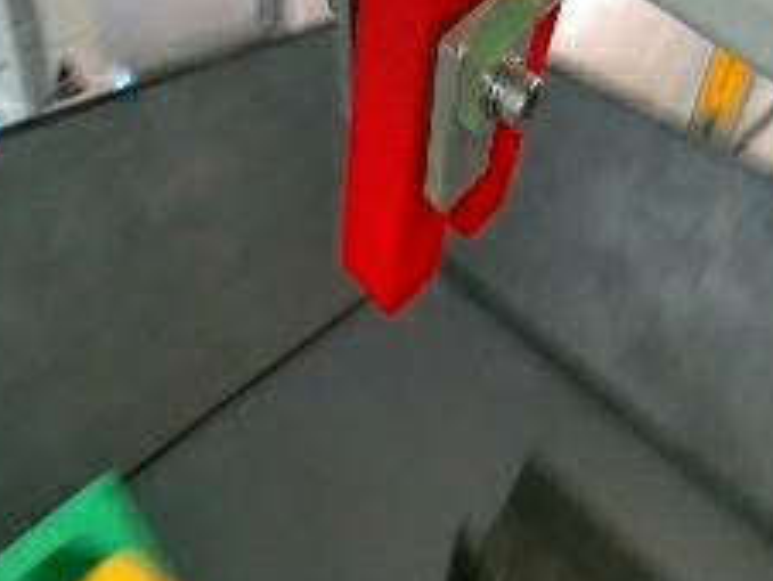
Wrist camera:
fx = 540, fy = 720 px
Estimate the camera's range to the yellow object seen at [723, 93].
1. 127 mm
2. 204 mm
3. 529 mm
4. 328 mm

3

